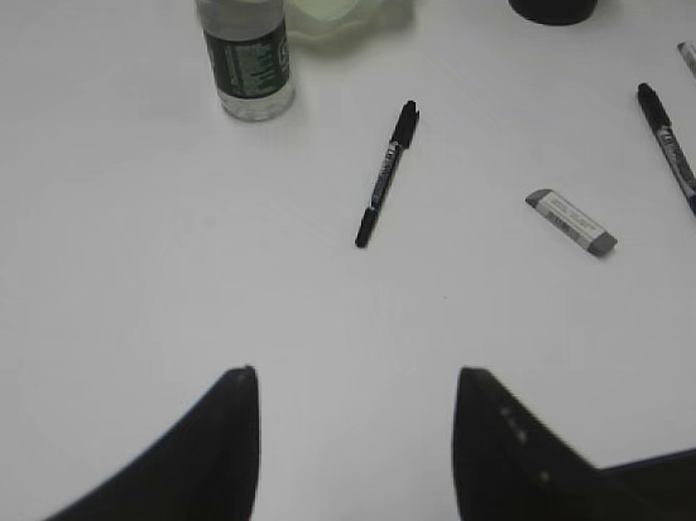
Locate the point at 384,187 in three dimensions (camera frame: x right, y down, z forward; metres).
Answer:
(0.026, -0.052, 0.440)

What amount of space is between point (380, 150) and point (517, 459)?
0.40 meters

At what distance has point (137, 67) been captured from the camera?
0.53m

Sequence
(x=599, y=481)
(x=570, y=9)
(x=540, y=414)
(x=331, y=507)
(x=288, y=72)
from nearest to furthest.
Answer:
1. (x=599, y=481)
2. (x=331, y=507)
3. (x=540, y=414)
4. (x=288, y=72)
5. (x=570, y=9)

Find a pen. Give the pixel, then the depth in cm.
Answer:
(387,172), 44.6 cm

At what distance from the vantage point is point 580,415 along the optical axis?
35.5cm

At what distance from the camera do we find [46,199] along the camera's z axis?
44.5cm

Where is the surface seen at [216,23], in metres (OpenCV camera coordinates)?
(-0.088, -0.160, 0.416)

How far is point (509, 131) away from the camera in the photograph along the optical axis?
0.48 m

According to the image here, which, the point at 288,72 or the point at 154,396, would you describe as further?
the point at 288,72

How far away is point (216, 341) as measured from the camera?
1.252ft

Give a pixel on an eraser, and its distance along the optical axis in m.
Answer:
(571, 220), 0.419 m

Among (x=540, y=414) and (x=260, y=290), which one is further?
(x=260, y=290)

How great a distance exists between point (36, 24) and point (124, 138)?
0.18 m

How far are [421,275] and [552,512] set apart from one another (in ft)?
1.10

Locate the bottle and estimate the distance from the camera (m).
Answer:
(246, 53), 0.430 m

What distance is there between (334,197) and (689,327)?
241mm

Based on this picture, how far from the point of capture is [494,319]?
38.8 centimetres

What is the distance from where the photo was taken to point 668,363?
372mm

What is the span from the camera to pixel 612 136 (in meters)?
0.47
